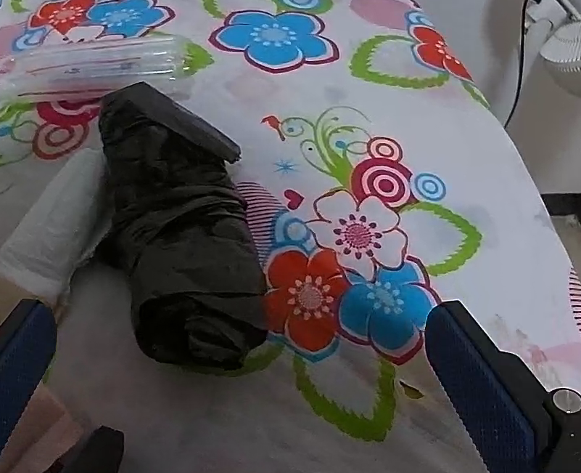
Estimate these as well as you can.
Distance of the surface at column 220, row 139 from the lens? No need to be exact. about 0.16 m
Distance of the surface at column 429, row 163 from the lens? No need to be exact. about 0.20 m
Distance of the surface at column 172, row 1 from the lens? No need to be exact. about 0.29 m
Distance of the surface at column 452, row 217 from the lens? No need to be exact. about 0.18 m
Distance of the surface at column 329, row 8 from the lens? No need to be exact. about 0.30 m
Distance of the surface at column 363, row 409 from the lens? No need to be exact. about 0.13 m
